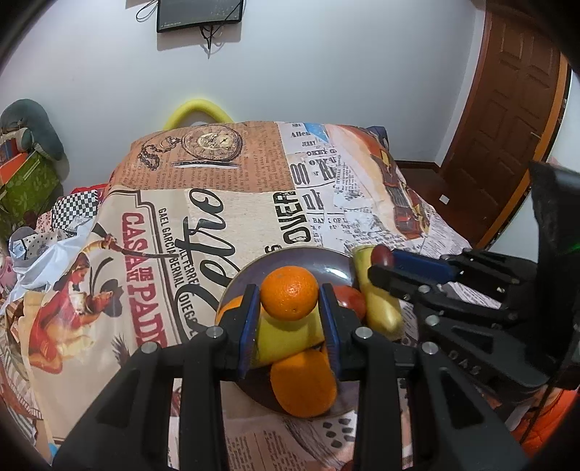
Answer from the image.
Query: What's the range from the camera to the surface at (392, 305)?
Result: 198 millimeters
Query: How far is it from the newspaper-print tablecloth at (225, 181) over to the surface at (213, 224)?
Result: 94 millimeters
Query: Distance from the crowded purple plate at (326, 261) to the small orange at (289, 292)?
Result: 159 millimeters
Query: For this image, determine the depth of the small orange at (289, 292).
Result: 113 millimeters
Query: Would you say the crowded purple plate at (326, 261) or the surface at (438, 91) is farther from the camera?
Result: The surface at (438, 91)
